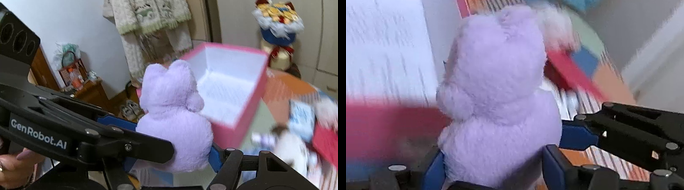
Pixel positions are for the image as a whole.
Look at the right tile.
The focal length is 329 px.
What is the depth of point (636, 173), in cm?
44.4
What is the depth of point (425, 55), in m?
0.417
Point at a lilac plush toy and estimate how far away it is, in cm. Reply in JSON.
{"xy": [501, 87], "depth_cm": 13.4}
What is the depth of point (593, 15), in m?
1.041
